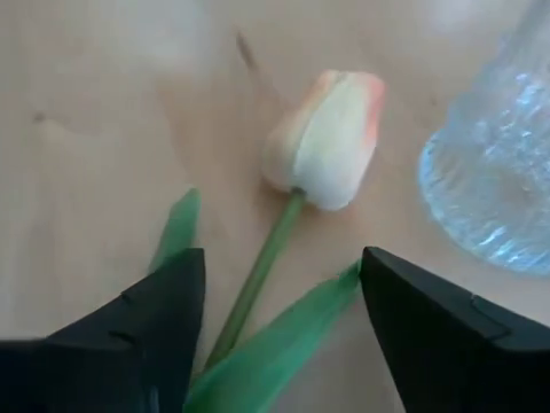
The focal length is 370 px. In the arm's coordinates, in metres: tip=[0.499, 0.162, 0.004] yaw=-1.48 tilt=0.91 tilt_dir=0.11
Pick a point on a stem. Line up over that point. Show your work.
Stem: at (274, 244)
Spot straight below the gripper: (279, 280)
Error right in the image ≈ -0.002 m
Error up in the image ≈ 0.011 m
Image right, in the arm's axes = (cos(yaw), sin(yaw)) = (cos(-1.48), sin(-1.48)) = (0.091, -0.996)
Image up, in the arm's axes = (-sin(yaw), cos(yaw)) = (0.996, 0.091)
Move = error right × image right + error up × image up = -0.002 × (0.091, -0.996) + 0.011 × (0.996, 0.091) = (0.011, 0.003) m
Goal = tip + move = (0.499, 0.162) + (0.011, 0.003) = (0.510, 0.165) m
Distance to move = √(0.011² + 0.003²) = 0.011 m
Lined up before the move (within 0.02 m)? 0.011 < 0.02, so yes
